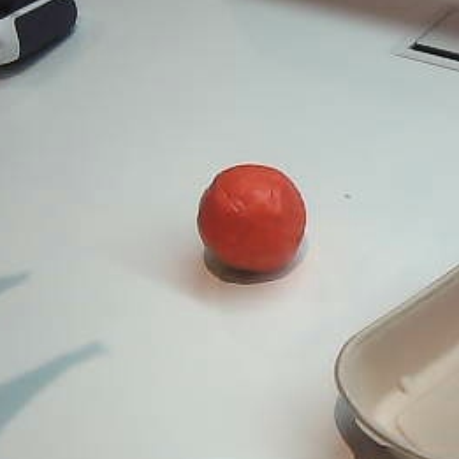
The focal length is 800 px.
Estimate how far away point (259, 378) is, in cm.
50.5
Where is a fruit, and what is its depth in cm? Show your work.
Position in the image: (250, 211)
Opposite edges: (241, 270), (262, 165)
Size in pixels = √((262 − 241)² + (270 − 165)²) = 107 px
Real size ≈ 7.2 cm
Depth = focal length × real size / size in pixels = 800 × 7.2 / 107 = 53.8 cm
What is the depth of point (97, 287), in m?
0.579
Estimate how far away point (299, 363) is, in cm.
51.2
